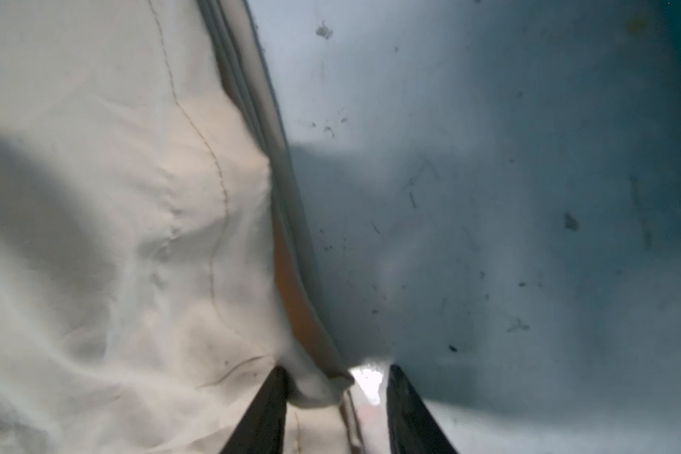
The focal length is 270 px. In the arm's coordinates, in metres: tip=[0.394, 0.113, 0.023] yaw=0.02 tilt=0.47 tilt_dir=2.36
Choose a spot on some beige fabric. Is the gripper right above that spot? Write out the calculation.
Beige fabric: at (118, 334)
Spot straight below the gripper: (335, 365)
Error right in the image ≈ -0.092 m
Error up in the image ≈ 0.004 m
Image right, in the arm's axes = (cos(yaw), sin(yaw)) = (cos(0.02), sin(0.02)) = (1.000, 0.020)
Image up, in the arm's axes = (-sin(yaw), cos(yaw)) = (-0.020, 1.000)
Move = error right * image right + error up * image up = -0.092 * (1.000, 0.020) + 0.004 * (-0.020, 1.000) = (-0.092, 0.002) m
Target = tip + move = (0.394, 0.113) + (-0.092, 0.002) = (0.302, 0.115) m
Distance to move = sqrt((-0.092)^2 + 0.002^2) = 0.092 m
Lined up (within 0.02 m)? 0.092 >= 0.02, so no
